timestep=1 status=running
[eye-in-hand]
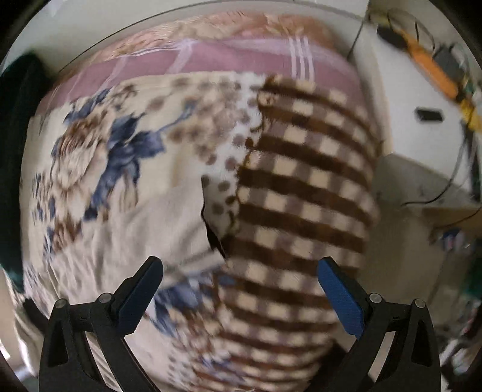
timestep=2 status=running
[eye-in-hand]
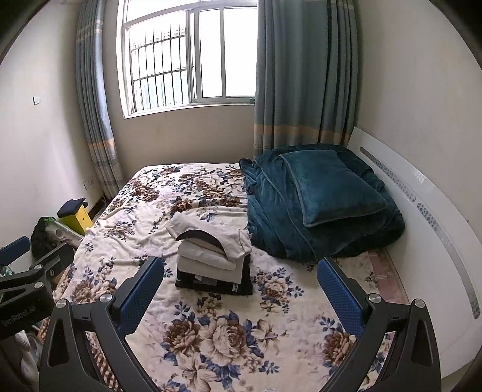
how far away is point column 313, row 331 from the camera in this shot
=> Approx. 51.0 centimetres
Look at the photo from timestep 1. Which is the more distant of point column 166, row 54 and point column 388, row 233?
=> Point column 388, row 233
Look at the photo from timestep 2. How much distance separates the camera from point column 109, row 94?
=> Approx. 124.6 centimetres
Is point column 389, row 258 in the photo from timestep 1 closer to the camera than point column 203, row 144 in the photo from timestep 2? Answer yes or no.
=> Yes
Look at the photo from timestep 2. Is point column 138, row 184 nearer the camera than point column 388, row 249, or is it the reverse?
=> Point column 388, row 249
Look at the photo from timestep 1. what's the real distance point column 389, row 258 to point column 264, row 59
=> Approx. 65.8 centimetres
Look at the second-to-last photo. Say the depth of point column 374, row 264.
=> Approx. 46.5 centimetres
